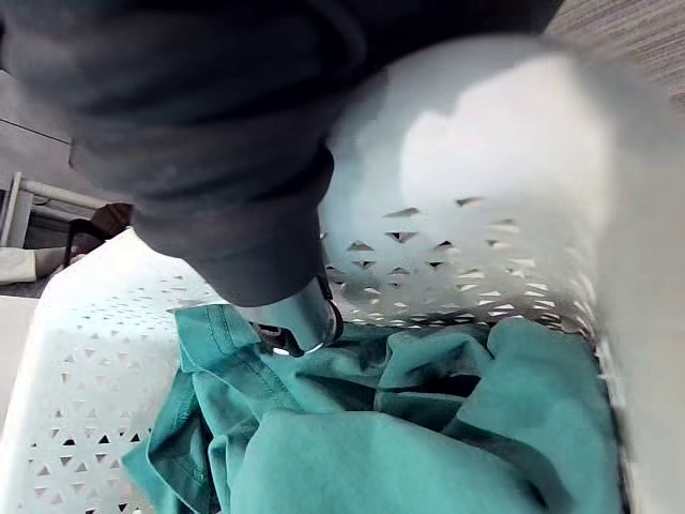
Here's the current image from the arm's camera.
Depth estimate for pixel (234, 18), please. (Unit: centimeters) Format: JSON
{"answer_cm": 4.1}
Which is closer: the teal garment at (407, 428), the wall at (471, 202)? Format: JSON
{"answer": "wall"}
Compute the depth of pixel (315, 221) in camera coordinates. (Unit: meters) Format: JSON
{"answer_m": 0.075}
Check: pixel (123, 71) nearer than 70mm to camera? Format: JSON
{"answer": true}
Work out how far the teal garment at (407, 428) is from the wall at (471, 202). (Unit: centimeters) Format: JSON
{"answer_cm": 6.5}
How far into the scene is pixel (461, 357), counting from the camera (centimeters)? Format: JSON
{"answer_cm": 12.0}
